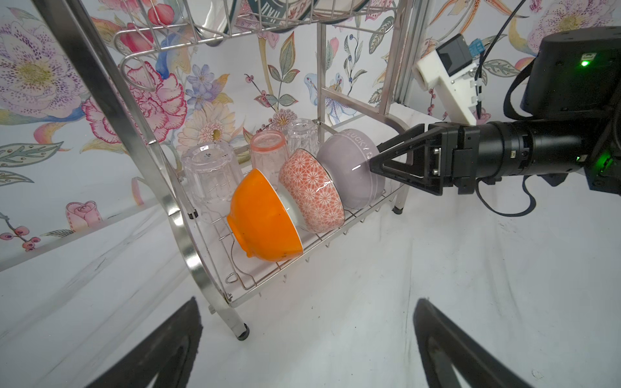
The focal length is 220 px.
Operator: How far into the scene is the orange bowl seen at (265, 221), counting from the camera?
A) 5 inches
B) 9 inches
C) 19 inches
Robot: B) 9 inches
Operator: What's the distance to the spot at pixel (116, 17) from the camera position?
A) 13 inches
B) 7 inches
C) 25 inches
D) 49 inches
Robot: A) 13 inches
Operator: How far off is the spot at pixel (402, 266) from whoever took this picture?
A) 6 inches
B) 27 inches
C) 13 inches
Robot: C) 13 inches
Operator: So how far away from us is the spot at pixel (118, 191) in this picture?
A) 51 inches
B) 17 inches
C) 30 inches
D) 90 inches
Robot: B) 17 inches
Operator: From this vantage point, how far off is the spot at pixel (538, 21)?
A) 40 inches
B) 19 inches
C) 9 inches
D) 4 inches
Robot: B) 19 inches
